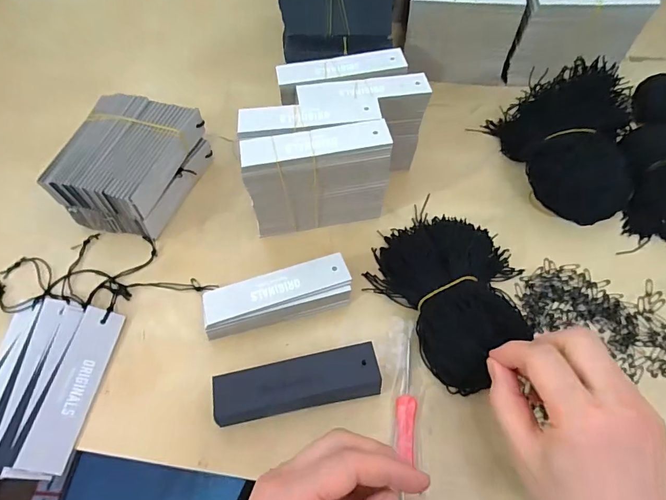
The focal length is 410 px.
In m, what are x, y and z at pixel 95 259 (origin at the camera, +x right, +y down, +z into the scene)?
(-0.243, 0.009, 0.420)

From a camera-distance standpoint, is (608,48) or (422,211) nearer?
(422,211)

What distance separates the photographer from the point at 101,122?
1.347 ft

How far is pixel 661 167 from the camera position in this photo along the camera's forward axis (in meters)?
0.41

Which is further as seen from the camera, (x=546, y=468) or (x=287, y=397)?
(x=287, y=397)

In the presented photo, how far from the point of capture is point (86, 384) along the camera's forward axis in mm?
335

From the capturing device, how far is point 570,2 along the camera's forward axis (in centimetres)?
46.3

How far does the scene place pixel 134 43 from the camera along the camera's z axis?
0.61 meters

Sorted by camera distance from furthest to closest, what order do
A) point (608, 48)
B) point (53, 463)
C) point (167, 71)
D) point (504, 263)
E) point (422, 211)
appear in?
point (167, 71), point (608, 48), point (422, 211), point (504, 263), point (53, 463)

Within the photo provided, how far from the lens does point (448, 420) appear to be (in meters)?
0.32

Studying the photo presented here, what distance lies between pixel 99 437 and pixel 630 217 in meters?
0.53

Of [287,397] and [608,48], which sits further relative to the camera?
[608,48]

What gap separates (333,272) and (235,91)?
0.35m

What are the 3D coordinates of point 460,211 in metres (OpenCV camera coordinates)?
(0.133, -0.040, 0.432)

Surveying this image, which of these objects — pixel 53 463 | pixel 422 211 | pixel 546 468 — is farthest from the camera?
pixel 422 211

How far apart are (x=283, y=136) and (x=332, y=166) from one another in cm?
5.0

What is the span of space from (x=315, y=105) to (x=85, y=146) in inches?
8.85

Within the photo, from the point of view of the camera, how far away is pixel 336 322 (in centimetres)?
37.1

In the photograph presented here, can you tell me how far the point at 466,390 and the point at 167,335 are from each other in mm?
257

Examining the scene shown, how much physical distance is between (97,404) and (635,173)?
1.784 ft

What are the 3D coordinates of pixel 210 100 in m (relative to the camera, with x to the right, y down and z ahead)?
(-0.167, -0.204, 0.562)

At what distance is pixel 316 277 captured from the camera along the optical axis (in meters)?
0.36

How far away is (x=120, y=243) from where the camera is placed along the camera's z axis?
1.449 ft
